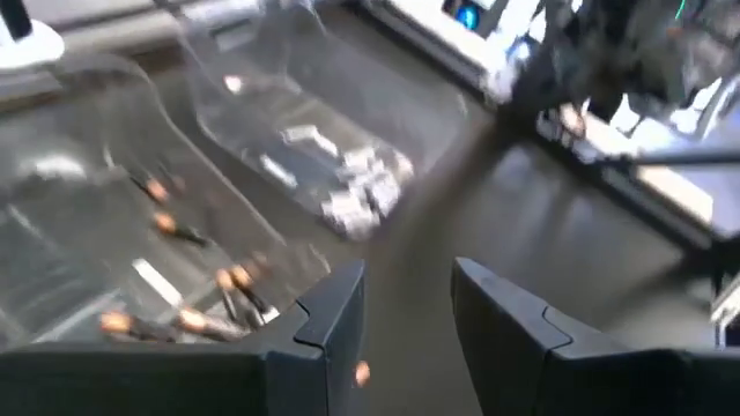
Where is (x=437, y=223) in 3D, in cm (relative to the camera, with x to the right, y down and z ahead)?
(7.6, 1.5, 44.1)

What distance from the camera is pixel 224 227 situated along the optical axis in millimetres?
350

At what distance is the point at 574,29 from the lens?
0.373 metres

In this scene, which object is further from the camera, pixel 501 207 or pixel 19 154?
pixel 501 207

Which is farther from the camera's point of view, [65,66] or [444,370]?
[65,66]

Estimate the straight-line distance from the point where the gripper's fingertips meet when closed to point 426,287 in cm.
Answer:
28.3

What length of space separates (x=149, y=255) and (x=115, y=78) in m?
0.236

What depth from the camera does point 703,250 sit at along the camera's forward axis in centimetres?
59.4

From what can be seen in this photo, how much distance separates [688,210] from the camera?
60.7 centimetres

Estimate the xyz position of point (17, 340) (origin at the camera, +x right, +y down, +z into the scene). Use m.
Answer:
(-0.241, 0.088, 0.252)

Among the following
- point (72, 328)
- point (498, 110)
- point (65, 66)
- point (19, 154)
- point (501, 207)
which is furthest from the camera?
point (498, 110)

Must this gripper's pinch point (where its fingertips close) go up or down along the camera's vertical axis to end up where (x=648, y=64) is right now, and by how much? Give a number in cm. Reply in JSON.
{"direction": "up", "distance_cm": 14.3}

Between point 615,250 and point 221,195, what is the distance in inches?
20.36

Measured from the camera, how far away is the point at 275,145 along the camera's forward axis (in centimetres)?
43.3

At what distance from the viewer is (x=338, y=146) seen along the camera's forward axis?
0.465m

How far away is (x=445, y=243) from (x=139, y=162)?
1.076ft

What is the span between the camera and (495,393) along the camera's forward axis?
0.076 meters

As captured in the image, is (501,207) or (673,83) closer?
(673,83)

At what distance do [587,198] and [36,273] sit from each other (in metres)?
0.660

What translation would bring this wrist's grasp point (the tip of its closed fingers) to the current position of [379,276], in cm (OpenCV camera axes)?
(-0.4, 4.6, 26.3)

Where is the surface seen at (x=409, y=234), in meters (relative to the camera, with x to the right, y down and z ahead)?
(0.041, 0.026, 0.418)

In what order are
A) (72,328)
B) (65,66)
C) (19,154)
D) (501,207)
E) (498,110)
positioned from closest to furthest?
(72,328), (19,154), (65,66), (501,207), (498,110)

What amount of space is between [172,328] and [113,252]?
84mm

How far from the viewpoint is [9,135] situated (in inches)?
13.23

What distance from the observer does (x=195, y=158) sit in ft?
1.264

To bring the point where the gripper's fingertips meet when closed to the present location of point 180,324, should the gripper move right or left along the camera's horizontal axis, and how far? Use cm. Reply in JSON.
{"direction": "left", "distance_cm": 16.0}

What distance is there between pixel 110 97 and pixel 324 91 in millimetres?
251
